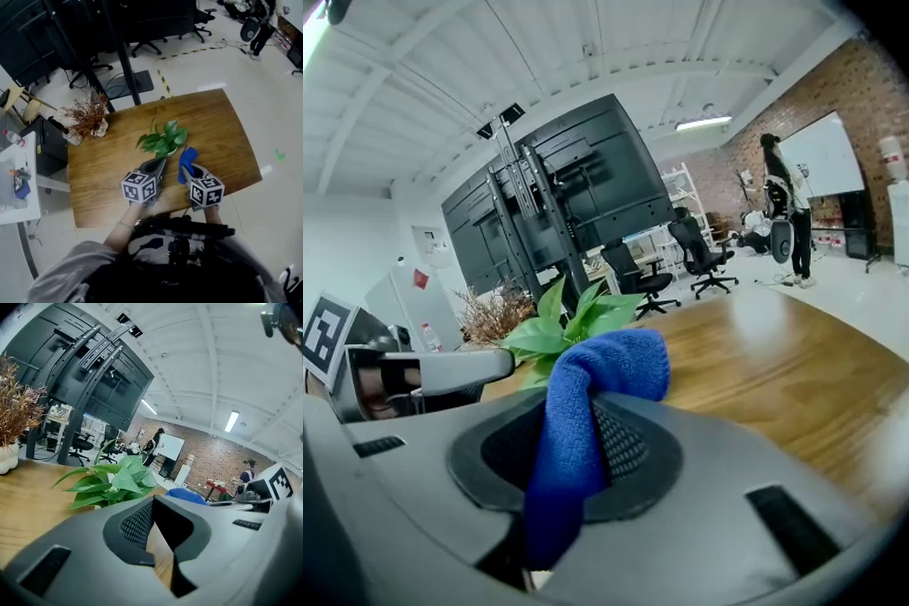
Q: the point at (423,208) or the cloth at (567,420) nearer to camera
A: cloth at (567,420)
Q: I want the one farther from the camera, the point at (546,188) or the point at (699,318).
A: point at (546,188)
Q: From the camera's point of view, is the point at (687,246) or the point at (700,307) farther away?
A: point at (687,246)
